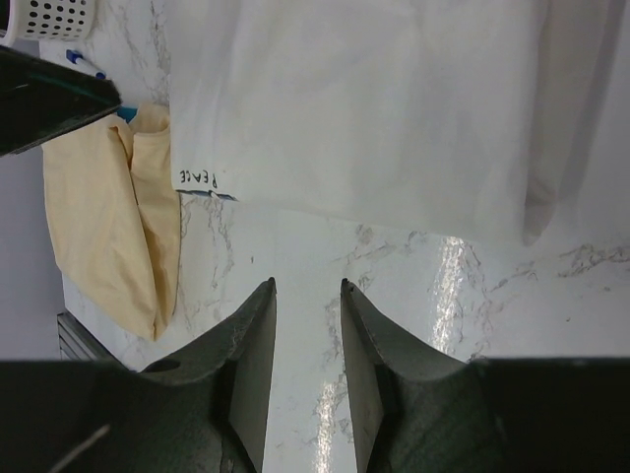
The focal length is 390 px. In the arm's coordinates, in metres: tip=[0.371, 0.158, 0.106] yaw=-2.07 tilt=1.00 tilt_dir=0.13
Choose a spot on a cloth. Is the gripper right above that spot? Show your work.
Cloth: pixel (425, 115)
Spot straight below the gripper: (419, 259)
Error right in the image ≈ 0.023 m
Error up in the image ≈ 0.070 m
Image right, in the arm's axes = (cos(yaw), sin(yaw)) = (cos(-2.07), sin(-2.07)) = (-0.479, -0.878)
Image up, in the arm's axes = (-sin(yaw), cos(yaw)) = (0.878, -0.479)
Move = error right × image right + error up × image up = 0.023 × (-0.479, -0.878) + 0.070 × (0.878, -0.479) = (0.050, -0.054) m
New position = tip + move = (0.371, 0.158) + (0.050, -0.054) = (0.421, 0.104) m
Length of the move = √(0.050² + (-0.054)²) = 0.074 m
Lined up (within 0.02 m)? 0.074 ≥ 0.02, so no
